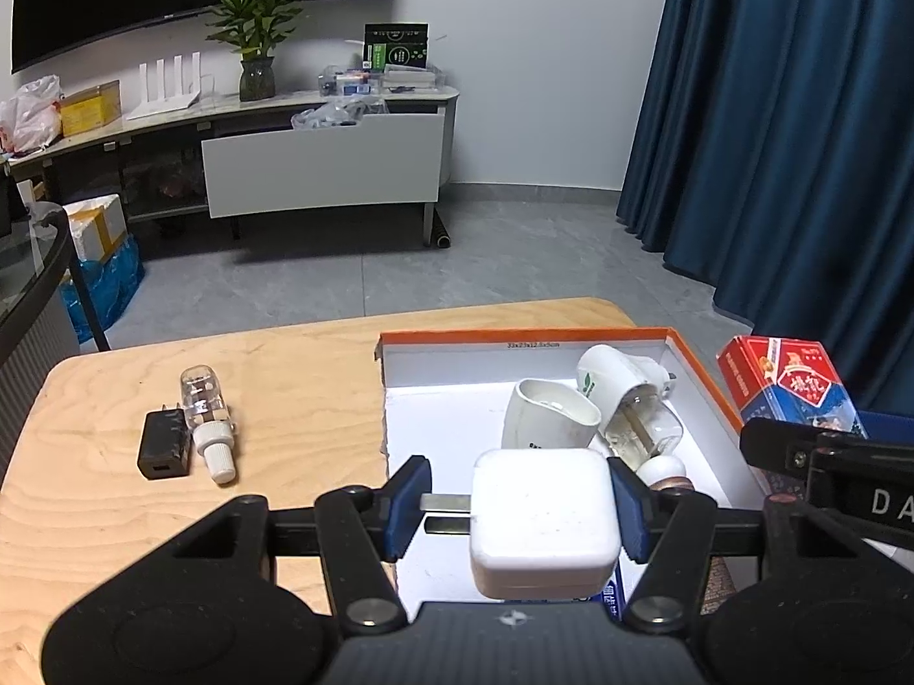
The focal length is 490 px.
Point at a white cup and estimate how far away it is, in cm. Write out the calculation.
Position in the image: (547, 417)
Opposite edges: (505, 413), (600, 413)
Span in pixels = 600 - 505 = 95 px
Real span ≈ 5.5 cm
Distance from the camera = focal length * real span / span in pixels = 490 * 5.5 / 95 = 28.4 cm
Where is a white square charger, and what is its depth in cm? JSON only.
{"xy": [543, 520], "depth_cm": 11.9}
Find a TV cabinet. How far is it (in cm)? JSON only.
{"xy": [311, 164], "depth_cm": 100.3}
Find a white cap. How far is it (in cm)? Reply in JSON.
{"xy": [208, 430], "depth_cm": 25.4}
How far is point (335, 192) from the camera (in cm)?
107.0
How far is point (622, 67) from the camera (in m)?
1.454
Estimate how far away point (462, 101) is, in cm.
143.7
